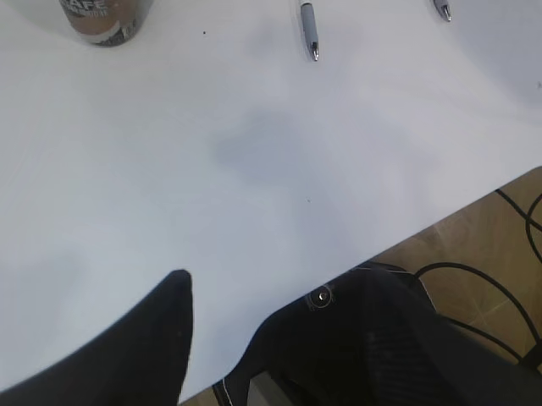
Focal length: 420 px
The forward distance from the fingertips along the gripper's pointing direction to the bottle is 0.25 metres.
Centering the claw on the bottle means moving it 0.13 metres to the left and 0.08 metres up.
